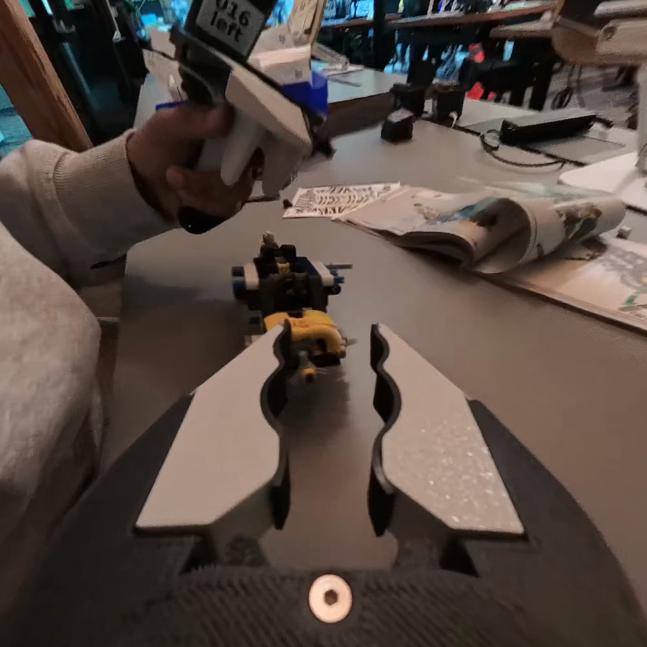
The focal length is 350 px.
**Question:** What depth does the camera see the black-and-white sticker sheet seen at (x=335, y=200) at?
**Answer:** The distance from the camera to the black-and-white sticker sheet seen at (x=335, y=200) is 48.6 centimeters.

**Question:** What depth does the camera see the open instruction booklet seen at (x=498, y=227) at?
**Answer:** The distance from the camera to the open instruction booklet seen at (x=498, y=227) is 32.4 centimeters.

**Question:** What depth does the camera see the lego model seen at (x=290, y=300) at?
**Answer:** The distance from the camera to the lego model seen at (x=290, y=300) is 23.1 centimeters.

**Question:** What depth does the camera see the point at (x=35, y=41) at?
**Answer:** The distance from the camera to the point at (x=35, y=41) is 157.2 centimeters.

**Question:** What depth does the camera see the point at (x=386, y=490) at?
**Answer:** The distance from the camera to the point at (x=386, y=490) is 6.8 centimeters.

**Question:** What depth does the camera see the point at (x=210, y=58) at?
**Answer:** The distance from the camera to the point at (x=210, y=58) is 21.1 centimeters.

